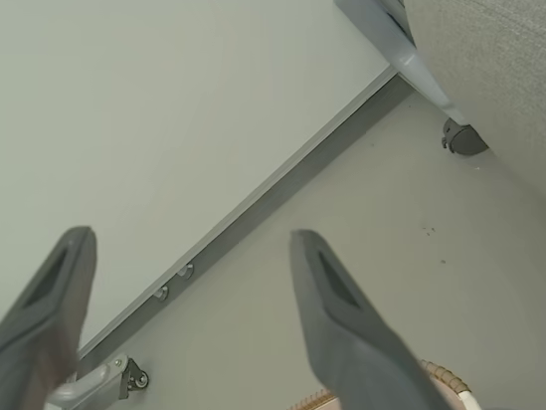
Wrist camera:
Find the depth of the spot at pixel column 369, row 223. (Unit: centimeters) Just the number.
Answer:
78.4
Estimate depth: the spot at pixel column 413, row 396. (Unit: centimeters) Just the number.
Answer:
7.5
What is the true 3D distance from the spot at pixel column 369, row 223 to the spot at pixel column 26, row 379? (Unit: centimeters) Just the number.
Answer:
73.6
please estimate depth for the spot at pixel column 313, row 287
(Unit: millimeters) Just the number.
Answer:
96
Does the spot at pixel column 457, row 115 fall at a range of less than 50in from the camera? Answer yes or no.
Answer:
Yes.
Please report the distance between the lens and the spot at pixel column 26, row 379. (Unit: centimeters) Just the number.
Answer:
7.0
